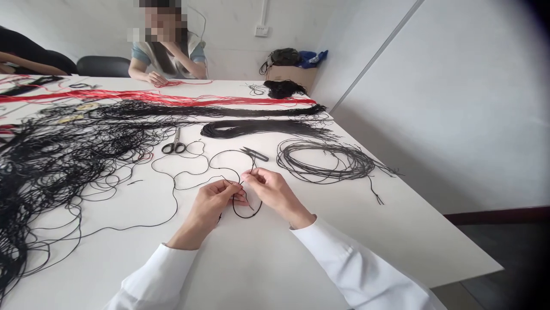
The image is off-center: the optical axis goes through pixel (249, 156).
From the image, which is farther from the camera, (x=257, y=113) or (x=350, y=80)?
(x=350, y=80)

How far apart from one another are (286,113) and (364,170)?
398 millimetres

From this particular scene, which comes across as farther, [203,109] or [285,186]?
[203,109]

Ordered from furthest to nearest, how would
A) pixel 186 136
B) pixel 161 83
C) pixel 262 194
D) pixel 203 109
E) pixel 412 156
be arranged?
1. pixel 412 156
2. pixel 161 83
3. pixel 203 109
4. pixel 186 136
5. pixel 262 194

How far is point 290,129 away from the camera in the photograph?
0.512 meters

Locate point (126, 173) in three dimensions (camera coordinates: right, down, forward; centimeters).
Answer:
(-30.8, 5.8, 34.0)

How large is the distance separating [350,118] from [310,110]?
0.768 meters

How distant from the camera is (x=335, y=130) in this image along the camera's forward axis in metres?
0.534

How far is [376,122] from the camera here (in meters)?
0.931

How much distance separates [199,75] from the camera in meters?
0.896

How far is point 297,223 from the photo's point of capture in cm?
21.1

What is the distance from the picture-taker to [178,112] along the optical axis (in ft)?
1.764

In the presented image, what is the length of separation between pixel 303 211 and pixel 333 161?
0.894ft

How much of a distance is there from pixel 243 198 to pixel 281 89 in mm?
815

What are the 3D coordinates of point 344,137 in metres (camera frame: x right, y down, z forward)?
(0.356, -0.092, 0.505)

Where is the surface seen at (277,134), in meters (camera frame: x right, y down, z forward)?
(0.100, -0.099, 0.484)

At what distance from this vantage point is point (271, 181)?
252 millimetres

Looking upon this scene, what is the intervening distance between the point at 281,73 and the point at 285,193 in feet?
5.819

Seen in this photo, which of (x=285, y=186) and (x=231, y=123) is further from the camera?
(x=231, y=123)

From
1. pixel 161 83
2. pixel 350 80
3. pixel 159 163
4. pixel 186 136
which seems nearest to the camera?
pixel 159 163

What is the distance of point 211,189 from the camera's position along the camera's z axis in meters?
0.262

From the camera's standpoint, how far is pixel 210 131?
0.459 m

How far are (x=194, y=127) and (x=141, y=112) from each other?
236 millimetres
